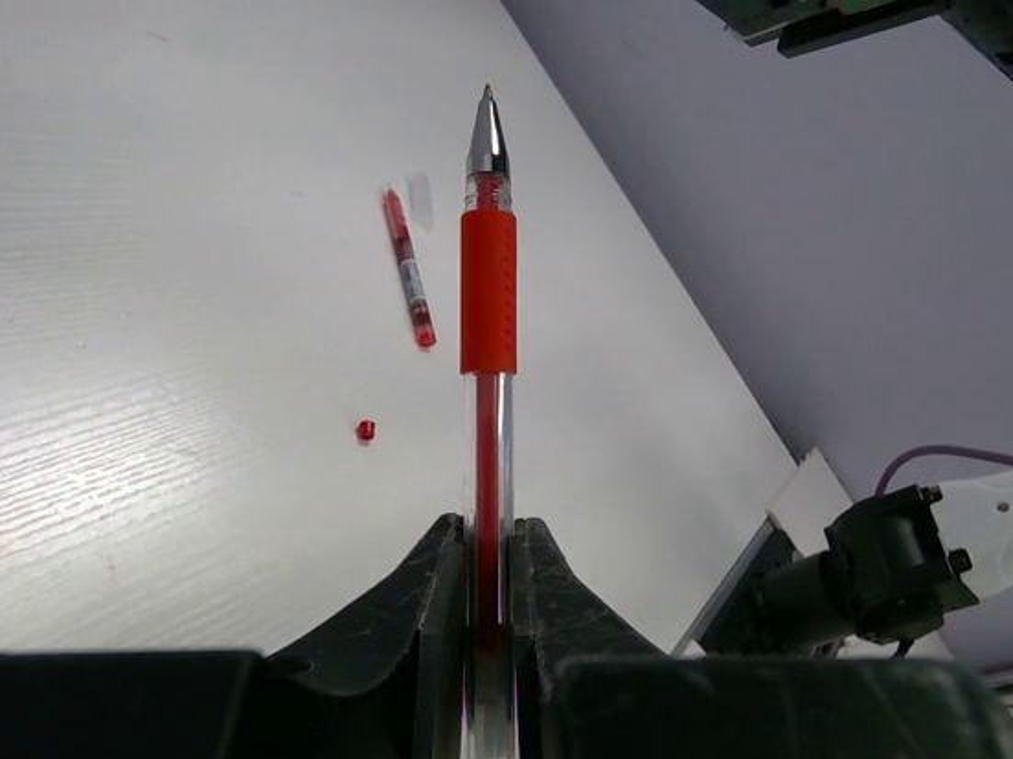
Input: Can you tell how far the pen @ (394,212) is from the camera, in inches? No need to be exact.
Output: 18 in.
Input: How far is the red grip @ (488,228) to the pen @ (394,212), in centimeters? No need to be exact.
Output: 35 cm.
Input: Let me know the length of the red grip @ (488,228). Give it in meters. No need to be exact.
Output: 0.03 m.
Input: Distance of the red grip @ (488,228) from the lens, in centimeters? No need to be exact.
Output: 13 cm.
